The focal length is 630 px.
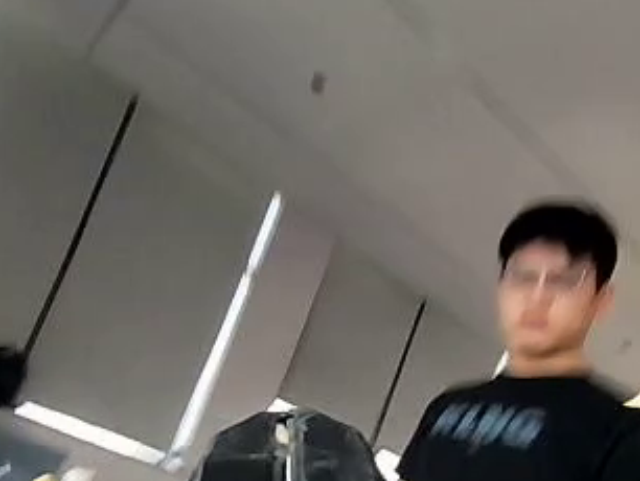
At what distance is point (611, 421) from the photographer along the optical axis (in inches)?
37.42

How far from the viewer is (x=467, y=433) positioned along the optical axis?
101.5 cm

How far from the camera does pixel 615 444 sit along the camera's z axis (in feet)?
3.017

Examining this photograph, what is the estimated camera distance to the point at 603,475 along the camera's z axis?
2.955ft

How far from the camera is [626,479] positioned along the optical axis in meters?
0.887
